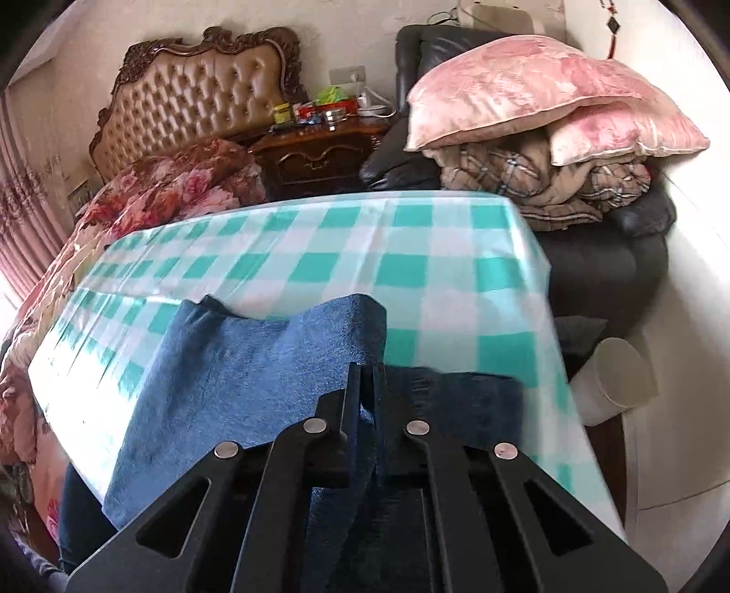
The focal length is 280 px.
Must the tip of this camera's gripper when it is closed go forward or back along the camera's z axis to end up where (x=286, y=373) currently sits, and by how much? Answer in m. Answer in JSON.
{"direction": "forward", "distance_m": 0.080}

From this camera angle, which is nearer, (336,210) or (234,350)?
(234,350)

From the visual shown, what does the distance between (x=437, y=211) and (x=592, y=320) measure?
1.974ft

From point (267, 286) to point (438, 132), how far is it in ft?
1.454

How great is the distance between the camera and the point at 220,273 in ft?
1.272

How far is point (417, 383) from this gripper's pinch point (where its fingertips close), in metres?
0.071

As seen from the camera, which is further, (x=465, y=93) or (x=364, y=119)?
(x=364, y=119)

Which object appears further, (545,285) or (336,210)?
(336,210)

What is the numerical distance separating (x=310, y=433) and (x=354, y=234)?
339mm

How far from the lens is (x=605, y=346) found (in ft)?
1.978

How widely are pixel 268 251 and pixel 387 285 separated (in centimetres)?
20.1

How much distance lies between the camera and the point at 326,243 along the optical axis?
381 mm

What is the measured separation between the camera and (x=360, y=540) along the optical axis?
124mm

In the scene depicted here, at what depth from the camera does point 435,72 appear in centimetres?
56.1

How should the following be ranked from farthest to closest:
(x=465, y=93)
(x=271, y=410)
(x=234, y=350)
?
(x=465, y=93), (x=234, y=350), (x=271, y=410)

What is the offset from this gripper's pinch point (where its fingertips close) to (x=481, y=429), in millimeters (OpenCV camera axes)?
(75, 48, 33)

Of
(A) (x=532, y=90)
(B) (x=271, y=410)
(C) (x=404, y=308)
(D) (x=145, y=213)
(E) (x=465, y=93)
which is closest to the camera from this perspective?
(B) (x=271, y=410)

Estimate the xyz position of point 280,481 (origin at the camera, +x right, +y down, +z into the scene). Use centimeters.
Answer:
(-2.0, 4.1, 5.3)

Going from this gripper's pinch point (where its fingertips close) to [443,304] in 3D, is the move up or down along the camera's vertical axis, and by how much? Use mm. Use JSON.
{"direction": "up", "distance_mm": 34}

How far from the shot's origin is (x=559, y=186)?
491 mm

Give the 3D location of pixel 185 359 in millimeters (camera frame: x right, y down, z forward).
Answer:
(-184, 58, 239)

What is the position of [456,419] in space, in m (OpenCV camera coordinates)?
(0.059, 0.078, 0.167)

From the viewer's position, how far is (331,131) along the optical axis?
0.929m

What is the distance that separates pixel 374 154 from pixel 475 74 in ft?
1.107

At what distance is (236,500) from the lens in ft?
0.168

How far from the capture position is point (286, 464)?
59 millimetres

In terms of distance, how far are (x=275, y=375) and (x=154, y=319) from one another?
29.3 cm
